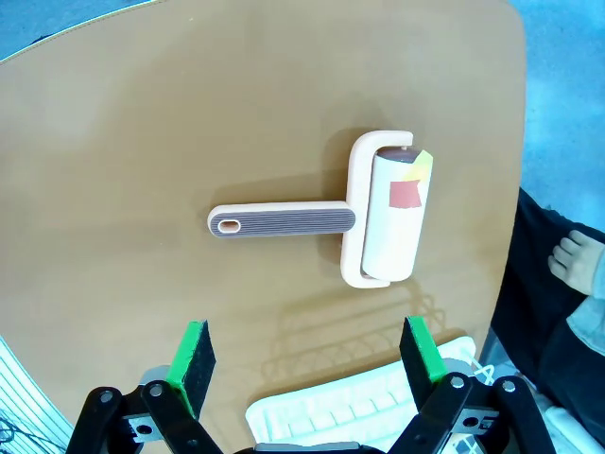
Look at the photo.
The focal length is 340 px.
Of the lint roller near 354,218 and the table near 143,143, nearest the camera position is the table.
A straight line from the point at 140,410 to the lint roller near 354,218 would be twenty centimetres long.
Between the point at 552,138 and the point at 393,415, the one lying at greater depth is the point at 552,138.
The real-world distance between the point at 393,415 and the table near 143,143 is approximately thirty-nine centimetres.
